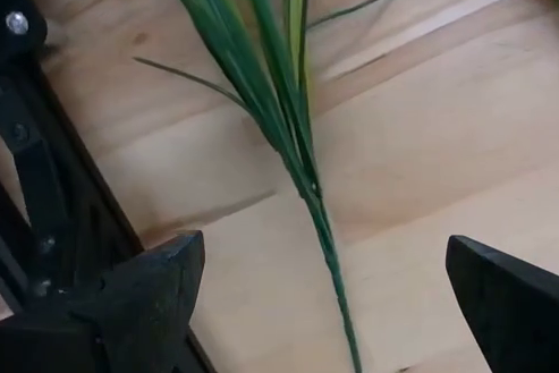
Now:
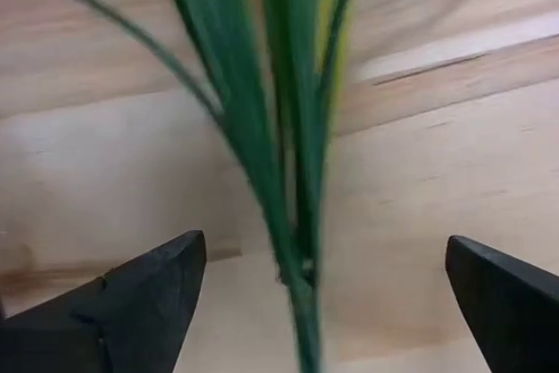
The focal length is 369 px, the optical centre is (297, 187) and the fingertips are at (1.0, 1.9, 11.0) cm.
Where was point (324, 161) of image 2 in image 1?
[312, 130]
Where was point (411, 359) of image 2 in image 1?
[391, 236]
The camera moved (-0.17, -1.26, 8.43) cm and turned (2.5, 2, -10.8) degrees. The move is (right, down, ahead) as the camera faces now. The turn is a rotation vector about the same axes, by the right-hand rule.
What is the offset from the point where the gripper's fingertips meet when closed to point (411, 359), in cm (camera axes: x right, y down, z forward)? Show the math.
Match in image 1: (391, 236)
Lens distortion: small
Without the rotation = (391, 236) rotated by (-2.5, -2, 10.8) degrees = (366, 268)
Shift in y = 268 - 359 = -91 px
Pixels from centre = 268 - 187 = 81 px
Depth = (focal length · move down - pixels from centre · move ahead) / shift = (369 · (-1.26) - 81 · 8.43) / (-91) = (-464.94 - 682.83) / (-91) = -1147.77 / (-91) = 12.6 cm
Right of the camera = (x - centre x) · depth / focal length = (411 - 297) · 12.6 / 369 = 3.9 cm
Down from the camera = (y - centre y) · depth / focal length = (359 - 187) · 12.6 / 369 = 5.9 cm
Offset = (right, down, depth) - fingertips = (3.9, 5.9, 12.6) - (1.0, 1.9, 11.0) = (2.9, 4.0, 1.6) cm
Would the fingertips close on that exact spot? no
